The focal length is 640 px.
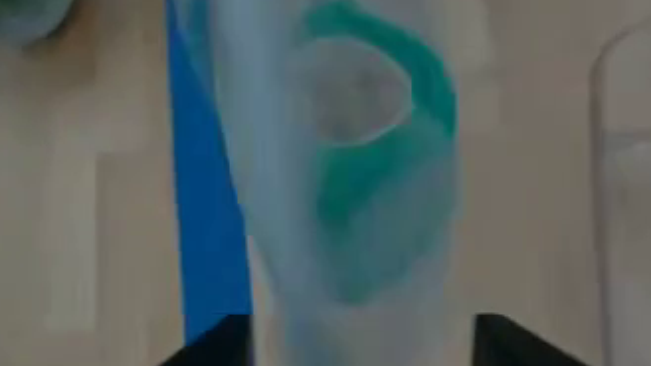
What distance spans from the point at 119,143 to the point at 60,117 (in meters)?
0.068

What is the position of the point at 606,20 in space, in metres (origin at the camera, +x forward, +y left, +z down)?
(0.434, -0.183, -0.105)

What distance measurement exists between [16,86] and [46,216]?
134mm

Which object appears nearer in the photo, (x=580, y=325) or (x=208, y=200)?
(x=580, y=325)

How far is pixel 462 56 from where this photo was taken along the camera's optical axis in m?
0.451

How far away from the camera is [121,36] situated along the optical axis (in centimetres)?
53.8

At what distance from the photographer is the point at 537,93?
428 mm

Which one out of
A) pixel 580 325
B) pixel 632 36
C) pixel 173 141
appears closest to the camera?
pixel 580 325

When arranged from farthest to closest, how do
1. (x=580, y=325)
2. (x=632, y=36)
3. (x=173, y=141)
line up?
(x=173, y=141) → (x=632, y=36) → (x=580, y=325)

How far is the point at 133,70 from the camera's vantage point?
0.522 meters

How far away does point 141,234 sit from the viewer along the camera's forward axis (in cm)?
46.7

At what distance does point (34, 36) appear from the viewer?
0.531 meters

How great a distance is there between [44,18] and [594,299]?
18.05 inches

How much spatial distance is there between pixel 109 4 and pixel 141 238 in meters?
0.220

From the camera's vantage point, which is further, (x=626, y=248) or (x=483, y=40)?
(x=483, y=40)

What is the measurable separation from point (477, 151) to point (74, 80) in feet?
1.108

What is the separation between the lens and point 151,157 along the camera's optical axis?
0.489 metres

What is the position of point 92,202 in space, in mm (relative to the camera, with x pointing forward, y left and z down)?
(489, 183, 16)

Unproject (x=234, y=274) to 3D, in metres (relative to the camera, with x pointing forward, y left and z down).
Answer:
(0.436, 0.063, 0.063)

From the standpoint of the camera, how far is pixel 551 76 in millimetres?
430

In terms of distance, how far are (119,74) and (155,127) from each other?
6.5cm

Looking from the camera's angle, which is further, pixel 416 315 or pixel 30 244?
pixel 30 244

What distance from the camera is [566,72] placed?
428 millimetres
